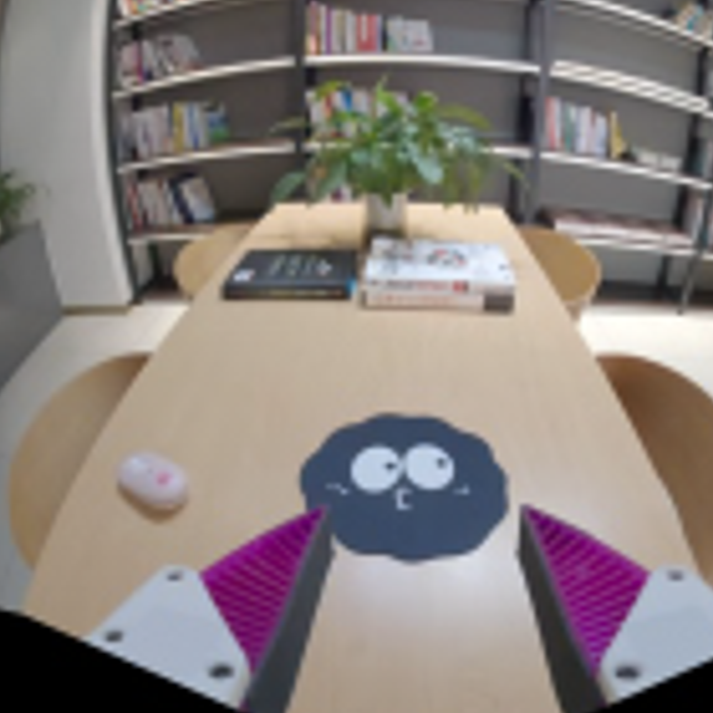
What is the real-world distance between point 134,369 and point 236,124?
1915mm

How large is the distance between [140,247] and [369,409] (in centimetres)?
252.2

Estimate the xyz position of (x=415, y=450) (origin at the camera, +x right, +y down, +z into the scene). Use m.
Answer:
(0.065, 0.107, 0.497)

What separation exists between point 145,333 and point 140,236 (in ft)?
1.815

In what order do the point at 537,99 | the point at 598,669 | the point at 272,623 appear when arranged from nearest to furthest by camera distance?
the point at 598,669 < the point at 272,623 < the point at 537,99

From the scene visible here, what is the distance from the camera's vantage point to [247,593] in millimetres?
101

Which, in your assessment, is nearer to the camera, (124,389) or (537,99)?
(124,389)

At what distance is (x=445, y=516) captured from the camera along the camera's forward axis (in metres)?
0.421

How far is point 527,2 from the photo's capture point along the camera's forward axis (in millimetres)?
1564

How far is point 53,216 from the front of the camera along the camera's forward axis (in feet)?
6.906

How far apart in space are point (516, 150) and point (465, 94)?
41.9 centimetres

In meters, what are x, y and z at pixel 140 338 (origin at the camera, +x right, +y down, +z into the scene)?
(-1.194, -0.086, 2.236)

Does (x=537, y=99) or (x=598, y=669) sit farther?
(x=537, y=99)

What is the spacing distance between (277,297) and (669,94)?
6.999 ft

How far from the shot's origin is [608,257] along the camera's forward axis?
94.84 inches

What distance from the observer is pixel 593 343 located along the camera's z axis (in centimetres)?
197.5

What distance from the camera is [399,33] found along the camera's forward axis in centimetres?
168.3

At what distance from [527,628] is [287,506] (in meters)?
0.263

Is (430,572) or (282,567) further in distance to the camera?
(430,572)

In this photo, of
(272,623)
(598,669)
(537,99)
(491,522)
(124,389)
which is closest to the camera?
(598,669)

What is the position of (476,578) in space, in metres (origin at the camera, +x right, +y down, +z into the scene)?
(0.103, 0.204, 0.362)

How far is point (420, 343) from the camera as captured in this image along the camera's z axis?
2.239ft

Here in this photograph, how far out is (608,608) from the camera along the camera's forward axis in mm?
81
